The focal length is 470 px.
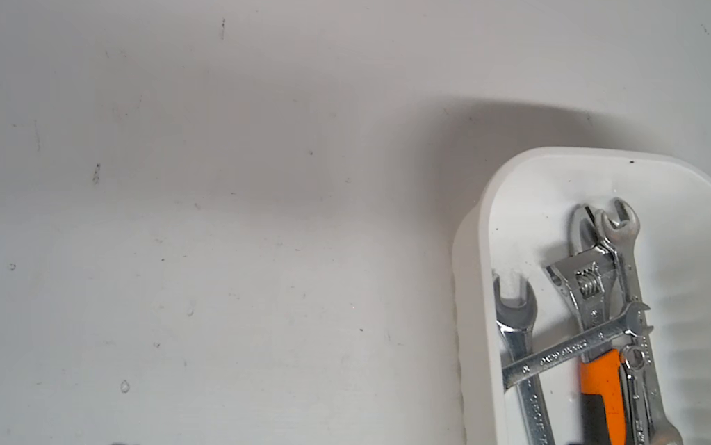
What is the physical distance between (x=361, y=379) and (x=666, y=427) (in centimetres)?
19.2

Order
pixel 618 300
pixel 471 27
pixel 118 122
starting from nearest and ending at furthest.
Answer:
1. pixel 118 122
2. pixel 618 300
3. pixel 471 27

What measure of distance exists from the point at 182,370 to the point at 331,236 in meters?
0.107

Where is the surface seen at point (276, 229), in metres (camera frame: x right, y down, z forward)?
(-0.048, 0.003, 0.282)

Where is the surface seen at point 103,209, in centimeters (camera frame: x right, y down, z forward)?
(-14.4, -0.7, 26.6)

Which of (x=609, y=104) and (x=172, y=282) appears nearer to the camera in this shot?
(x=172, y=282)

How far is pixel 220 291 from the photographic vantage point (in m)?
0.267

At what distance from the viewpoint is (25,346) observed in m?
0.243

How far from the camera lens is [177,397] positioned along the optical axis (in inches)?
9.87

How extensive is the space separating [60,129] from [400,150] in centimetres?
20.8

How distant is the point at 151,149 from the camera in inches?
11.02

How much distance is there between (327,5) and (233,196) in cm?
14.9

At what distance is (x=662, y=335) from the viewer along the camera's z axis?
31.2 centimetres

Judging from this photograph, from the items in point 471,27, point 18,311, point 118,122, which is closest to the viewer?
point 18,311

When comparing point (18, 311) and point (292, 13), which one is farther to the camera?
point (292, 13)

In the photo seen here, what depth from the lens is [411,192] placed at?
304 mm

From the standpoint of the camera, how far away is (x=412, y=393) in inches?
10.79

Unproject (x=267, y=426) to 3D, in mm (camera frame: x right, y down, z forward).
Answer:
(-47, 102, 255)

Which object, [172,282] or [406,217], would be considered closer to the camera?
[172,282]

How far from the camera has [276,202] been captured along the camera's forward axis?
0.286 metres

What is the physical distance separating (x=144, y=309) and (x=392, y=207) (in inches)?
6.08

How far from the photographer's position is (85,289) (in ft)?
0.836
